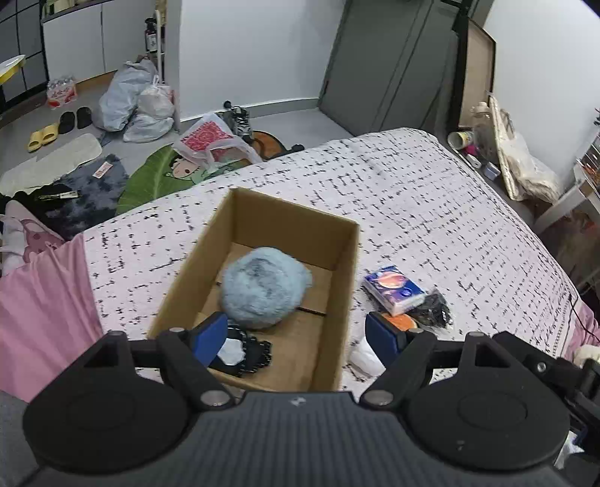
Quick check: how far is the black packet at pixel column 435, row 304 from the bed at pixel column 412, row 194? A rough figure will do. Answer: 0.25 metres
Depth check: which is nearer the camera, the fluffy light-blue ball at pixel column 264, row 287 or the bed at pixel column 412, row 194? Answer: That would be the fluffy light-blue ball.
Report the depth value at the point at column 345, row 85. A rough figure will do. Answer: Depth: 1.43 metres.
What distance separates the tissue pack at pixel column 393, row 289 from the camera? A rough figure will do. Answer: The tissue pack at pixel column 393, row 289 sits about 0.33 metres away.
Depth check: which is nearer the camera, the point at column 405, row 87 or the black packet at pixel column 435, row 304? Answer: Pretty sure it's the black packet at pixel column 435, row 304.
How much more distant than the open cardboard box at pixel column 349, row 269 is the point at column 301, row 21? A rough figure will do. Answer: I'd say 0.80 metres.
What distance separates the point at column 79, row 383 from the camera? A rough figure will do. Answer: About 0.05 metres from the camera.
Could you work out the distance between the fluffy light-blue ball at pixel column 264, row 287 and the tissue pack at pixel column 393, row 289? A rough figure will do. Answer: About 0.16 metres apart.
